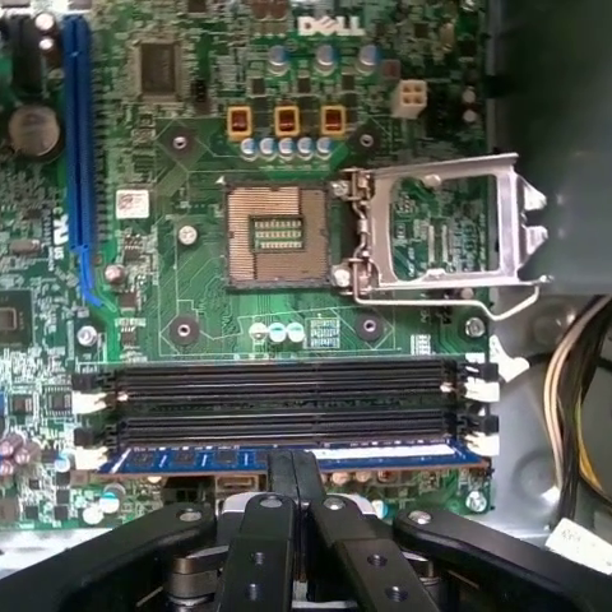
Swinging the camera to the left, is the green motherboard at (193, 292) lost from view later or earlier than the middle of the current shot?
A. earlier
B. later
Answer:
B
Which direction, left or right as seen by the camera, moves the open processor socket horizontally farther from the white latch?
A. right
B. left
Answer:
B
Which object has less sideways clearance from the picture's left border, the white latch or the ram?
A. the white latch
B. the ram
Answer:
B
